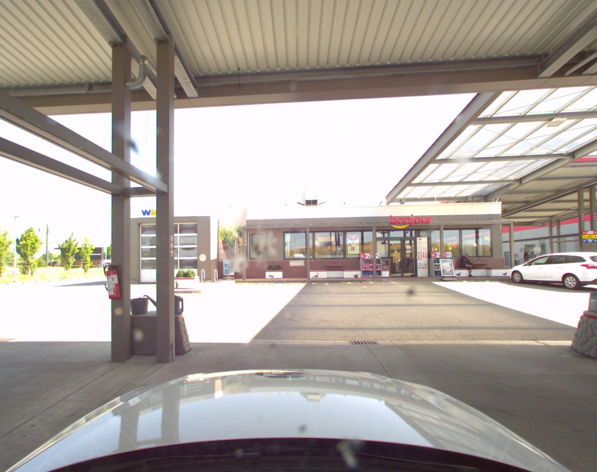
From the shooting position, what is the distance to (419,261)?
1871cm

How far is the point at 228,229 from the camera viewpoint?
18.8m

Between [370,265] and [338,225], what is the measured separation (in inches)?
129

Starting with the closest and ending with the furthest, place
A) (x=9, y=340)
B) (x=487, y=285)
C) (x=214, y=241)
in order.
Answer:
1. (x=9, y=340)
2. (x=487, y=285)
3. (x=214, y=241)

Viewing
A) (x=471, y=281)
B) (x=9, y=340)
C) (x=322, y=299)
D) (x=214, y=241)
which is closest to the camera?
(x=9, y=340)

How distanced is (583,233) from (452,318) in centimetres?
2021

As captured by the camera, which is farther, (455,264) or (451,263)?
(455,264)

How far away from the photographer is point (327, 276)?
18.5 m

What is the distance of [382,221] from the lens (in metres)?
18.9

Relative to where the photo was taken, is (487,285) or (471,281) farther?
(471,281)

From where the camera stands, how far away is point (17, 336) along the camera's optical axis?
5.56 metres

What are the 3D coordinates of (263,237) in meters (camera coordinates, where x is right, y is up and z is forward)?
(-2.27, -0.10, 18.84)

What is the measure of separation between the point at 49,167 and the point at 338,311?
22.8 ft

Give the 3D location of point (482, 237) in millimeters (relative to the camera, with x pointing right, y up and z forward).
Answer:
(14361, -219, 24996)

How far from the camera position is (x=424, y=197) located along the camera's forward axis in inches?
761

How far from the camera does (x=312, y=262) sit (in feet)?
61.2

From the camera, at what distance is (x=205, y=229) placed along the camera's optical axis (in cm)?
1699

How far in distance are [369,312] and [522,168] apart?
11.9 m

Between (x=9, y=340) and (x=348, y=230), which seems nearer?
(x=9, y=340)

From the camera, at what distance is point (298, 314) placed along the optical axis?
7864 millimetres

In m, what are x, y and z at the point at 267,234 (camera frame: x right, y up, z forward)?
(-2.01, 0.09, 18.83)

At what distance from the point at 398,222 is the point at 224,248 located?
1043 centimetres

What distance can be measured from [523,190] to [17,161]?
27.6 m
